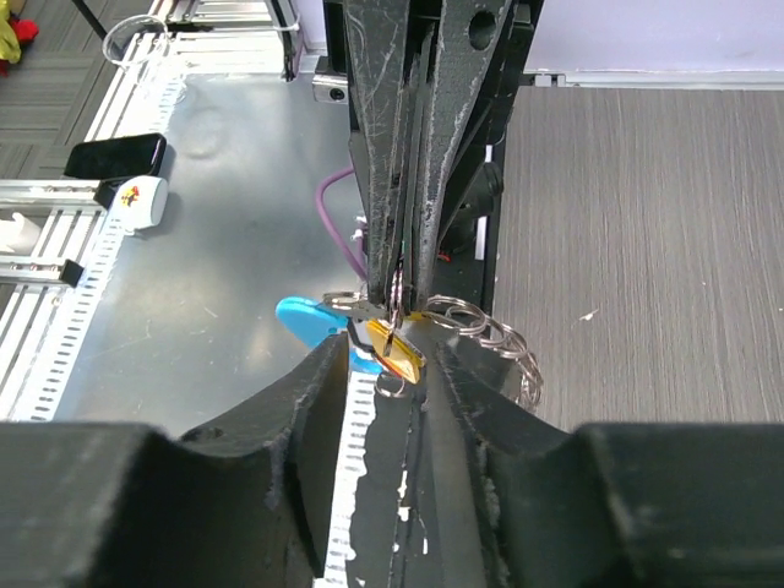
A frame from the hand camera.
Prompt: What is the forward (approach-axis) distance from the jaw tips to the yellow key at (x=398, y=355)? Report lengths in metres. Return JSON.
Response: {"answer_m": 0.008}

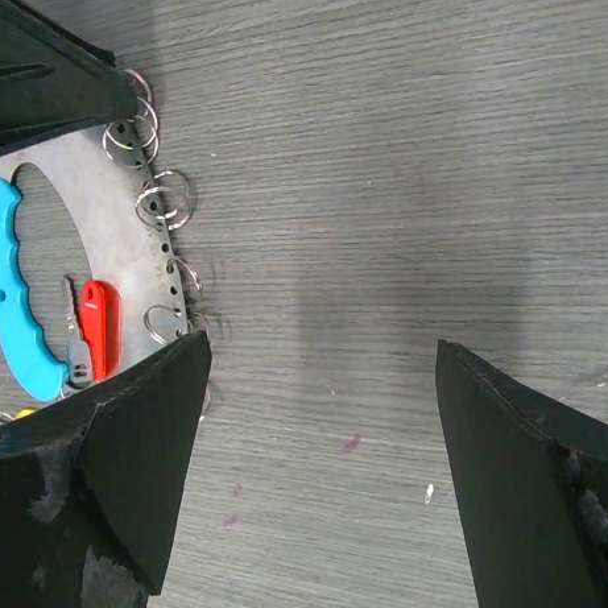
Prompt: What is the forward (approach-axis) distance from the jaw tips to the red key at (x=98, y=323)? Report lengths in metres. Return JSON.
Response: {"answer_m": 0.060}

